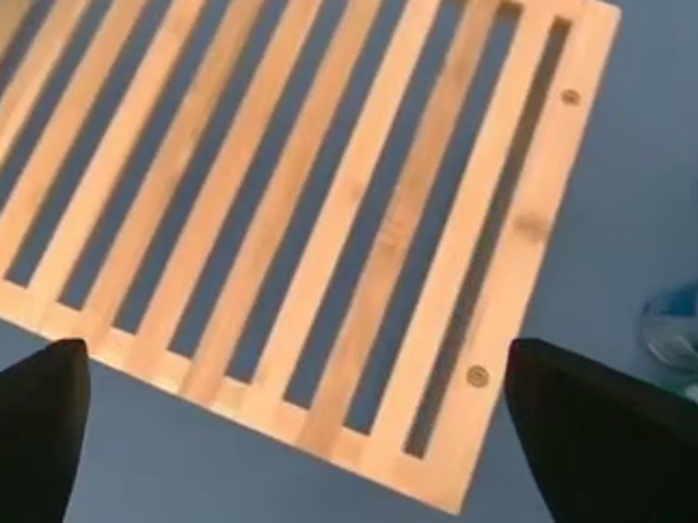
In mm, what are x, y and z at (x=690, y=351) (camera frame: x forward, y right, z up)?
(475, 209, -56)

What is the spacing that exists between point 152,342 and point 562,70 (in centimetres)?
23.3

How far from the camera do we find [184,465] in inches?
17.52

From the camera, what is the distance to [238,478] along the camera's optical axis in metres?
0.45

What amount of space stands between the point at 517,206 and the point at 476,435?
105 millimetres

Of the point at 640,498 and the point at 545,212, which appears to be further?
the point at 545,212

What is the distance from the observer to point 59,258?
30.3 centimetres

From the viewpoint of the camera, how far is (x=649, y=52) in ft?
1.88

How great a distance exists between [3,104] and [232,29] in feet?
0.39

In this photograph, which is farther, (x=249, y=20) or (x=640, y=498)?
(x=249, y=20)

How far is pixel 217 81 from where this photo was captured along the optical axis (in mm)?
334

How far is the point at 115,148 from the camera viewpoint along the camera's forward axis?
0.32 m

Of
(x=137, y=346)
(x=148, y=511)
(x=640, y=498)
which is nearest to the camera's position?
(x=640, y=498)

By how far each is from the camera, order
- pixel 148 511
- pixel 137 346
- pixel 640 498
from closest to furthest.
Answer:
pixel 640 498 < pixel 137 346 < pixel 148 511

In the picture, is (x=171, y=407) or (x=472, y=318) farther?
(x=171, y=407)

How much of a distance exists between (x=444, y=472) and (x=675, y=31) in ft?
1.44

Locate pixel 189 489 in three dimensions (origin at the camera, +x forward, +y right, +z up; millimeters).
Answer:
(441, -104, -147)

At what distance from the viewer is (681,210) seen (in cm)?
54.3

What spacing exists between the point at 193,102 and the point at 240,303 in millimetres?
102

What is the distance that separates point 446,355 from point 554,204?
3.37 inches

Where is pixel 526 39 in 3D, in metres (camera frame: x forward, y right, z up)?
(0.354, 0.084, 0.107)

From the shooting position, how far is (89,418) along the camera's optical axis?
44.5 centimetres

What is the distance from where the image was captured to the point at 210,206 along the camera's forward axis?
0.32 m
